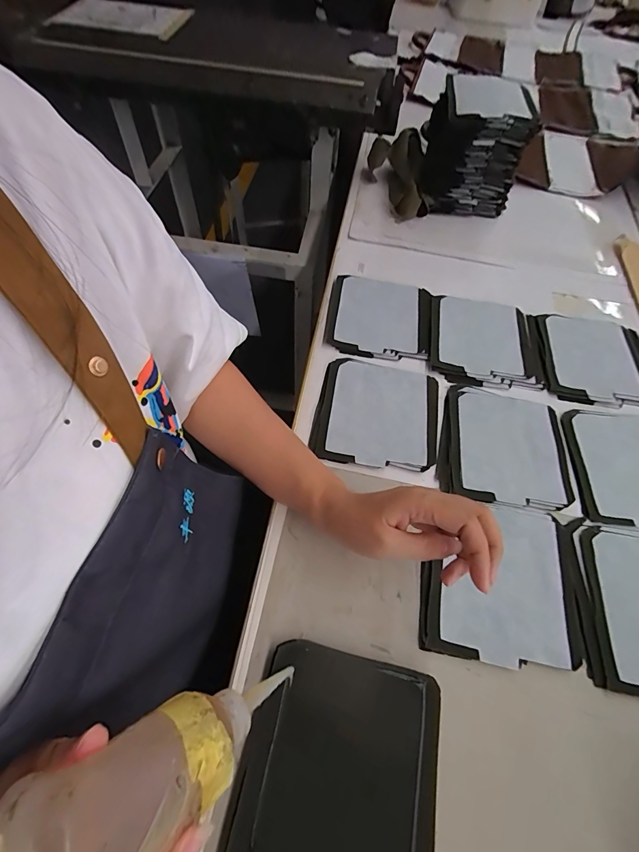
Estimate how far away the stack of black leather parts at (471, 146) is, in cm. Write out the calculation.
Opposite edges: (480, 75), (480, 217)
Actual size ≈ 23.0 cm
Apparent size = 217 - 75 = 142 px
Focal length ≈ 380 px
Depth = focal length * actual size / apparent size = 380 * 23.0 / 142 = 61.5 cm
